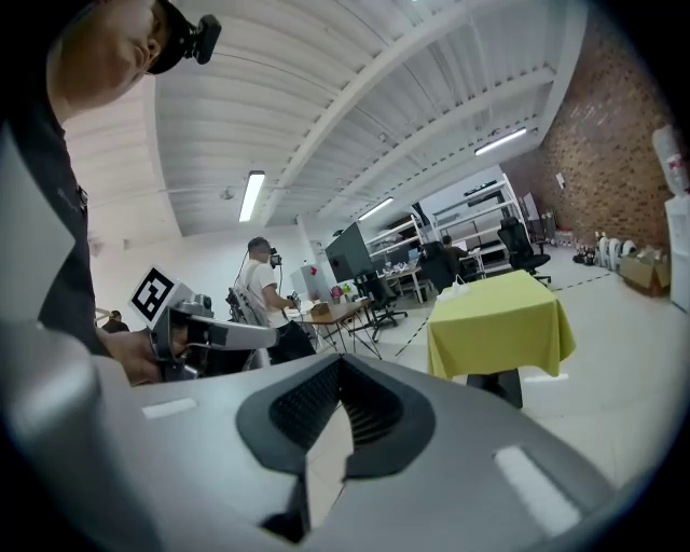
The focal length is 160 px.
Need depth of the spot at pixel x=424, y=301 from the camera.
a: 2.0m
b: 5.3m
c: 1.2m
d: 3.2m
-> d
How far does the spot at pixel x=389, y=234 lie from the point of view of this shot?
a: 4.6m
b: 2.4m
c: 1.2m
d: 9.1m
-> a
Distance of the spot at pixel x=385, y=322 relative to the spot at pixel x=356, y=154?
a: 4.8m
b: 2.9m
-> b
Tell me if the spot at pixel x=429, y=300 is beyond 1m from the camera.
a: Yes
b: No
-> a
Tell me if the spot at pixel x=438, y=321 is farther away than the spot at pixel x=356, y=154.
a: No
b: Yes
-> a
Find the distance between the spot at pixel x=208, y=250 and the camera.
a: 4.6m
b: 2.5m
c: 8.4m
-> b
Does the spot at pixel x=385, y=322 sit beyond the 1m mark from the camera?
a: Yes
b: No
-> a
